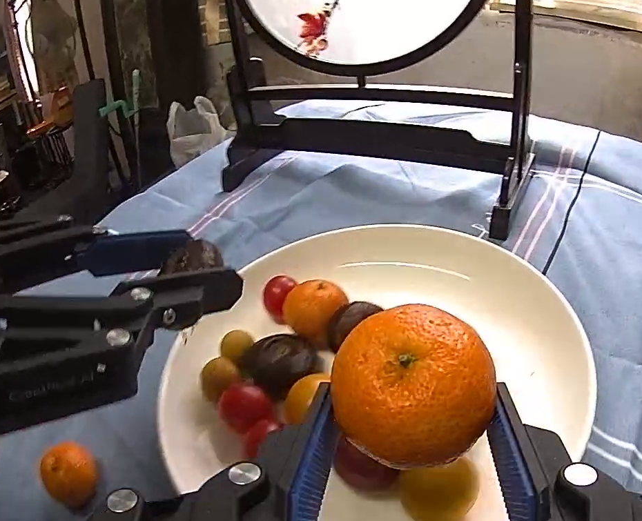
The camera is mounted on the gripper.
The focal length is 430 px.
[INFO] the surface at column 504, row 326 z distance from camera: 25.3 cm
[INFO] the surface at column 498, row 415 z-depth: 9.4 cm
[INFO] the surface at column 346, row 4 z-depth: 37.7 cm
[INFO] the surface at column 553, row 480 z distance from camera: 6.6 cm
